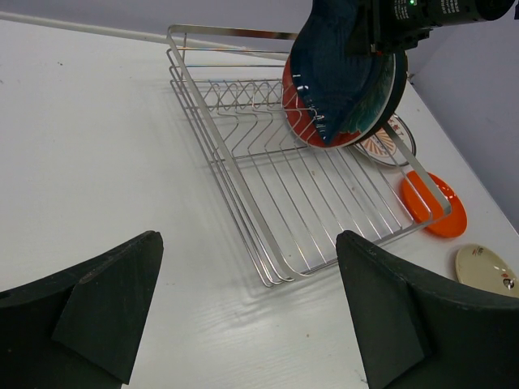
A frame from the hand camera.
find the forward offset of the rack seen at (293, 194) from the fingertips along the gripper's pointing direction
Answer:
Approximately 9.7 inches.
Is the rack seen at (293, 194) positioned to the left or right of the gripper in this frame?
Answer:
Right.
